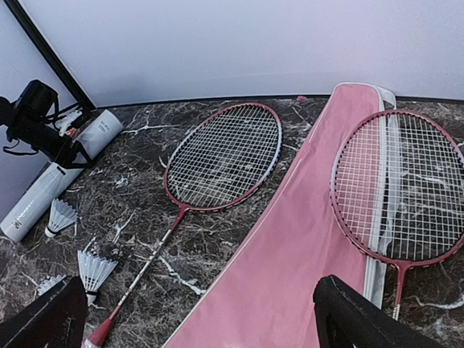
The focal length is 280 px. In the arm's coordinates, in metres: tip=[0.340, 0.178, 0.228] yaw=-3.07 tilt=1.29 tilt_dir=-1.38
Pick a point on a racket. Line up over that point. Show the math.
Racket: pixel (223, 161)
Going straight down, the gripper lands at: (282, 347)
Error right in the picture ≈ -0.048 m
Error up in the picture ≈ 0.296 m
Picture right, in the arm's axes = (cos(yaw), sin(yaw)) = (cos(-3.07), sin(-3.07)) = (-0.997, -0.072)
Picture up, in the arm's axes = (-sin(yaw), cos(yaw)) = (0.072, -0.997)
Move = error right × picture right + error up × picture up = -0.048 × (-0.997, -0.072) + 0.296 × (0.072, -0.997) = (0.069, -0.292) m
Goal = tip + move = (0.340, 0.178) + (0.069, -0.292) = (0.409, -0.114) m
Distance to move = √(0.069² + (-0.292)²) = 0.300 m
Lined up to begin with (within 0.02 m)? 0.300 ≥ 0.02, so no
